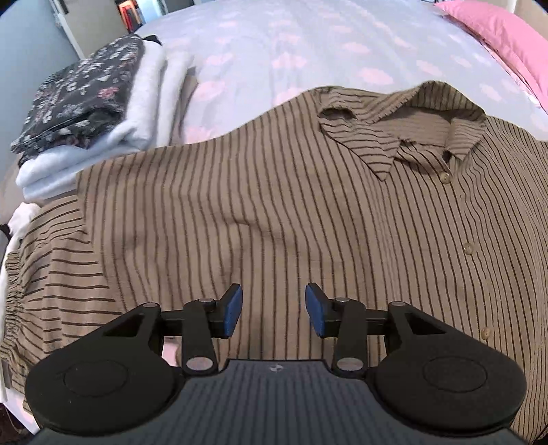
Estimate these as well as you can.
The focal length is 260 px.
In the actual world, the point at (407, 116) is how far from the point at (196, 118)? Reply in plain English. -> My estimate is 32.5cm.
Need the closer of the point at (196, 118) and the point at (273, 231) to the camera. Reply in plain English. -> The nearer one is the point at (273, 231).
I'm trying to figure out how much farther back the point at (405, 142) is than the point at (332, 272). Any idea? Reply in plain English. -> 6.7cm, approximately.
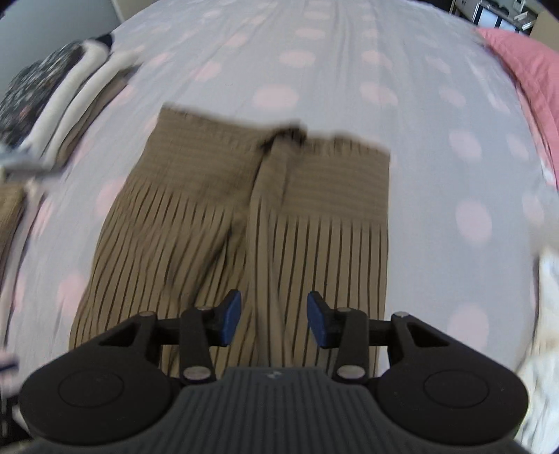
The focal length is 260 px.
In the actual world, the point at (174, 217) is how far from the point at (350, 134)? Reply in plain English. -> My estimate is 22.2cm.
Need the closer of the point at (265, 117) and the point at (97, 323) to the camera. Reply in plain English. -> The nearer one is the point at (97, 323).
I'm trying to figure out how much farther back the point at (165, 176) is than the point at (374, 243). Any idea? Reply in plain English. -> 3.6cm, approximately.
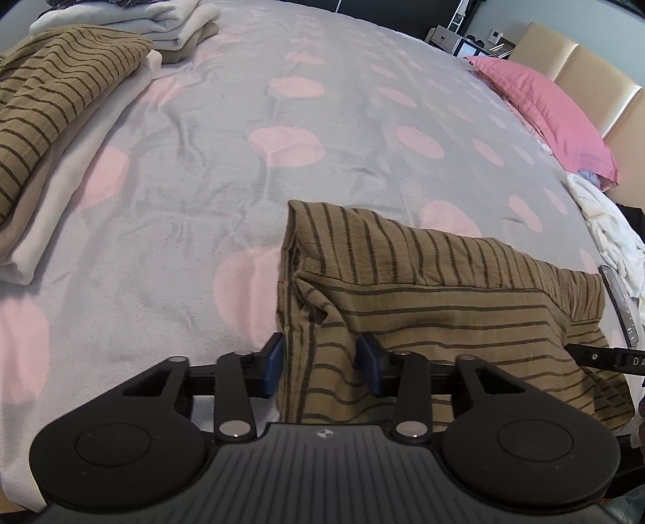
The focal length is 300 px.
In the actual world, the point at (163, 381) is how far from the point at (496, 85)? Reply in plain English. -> My estimate is 124.7cm.
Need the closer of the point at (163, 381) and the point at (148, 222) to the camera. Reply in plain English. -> The nearer one is the point at (163, 381).
